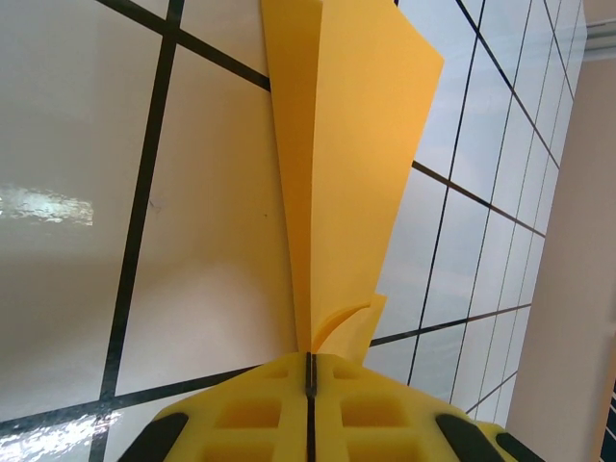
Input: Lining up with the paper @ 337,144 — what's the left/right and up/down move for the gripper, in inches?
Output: 0.4 right, 1.5 up
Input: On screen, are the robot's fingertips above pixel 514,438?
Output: yes
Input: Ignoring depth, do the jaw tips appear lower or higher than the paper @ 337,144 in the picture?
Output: lower
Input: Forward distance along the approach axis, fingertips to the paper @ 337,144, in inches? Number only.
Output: 3.0
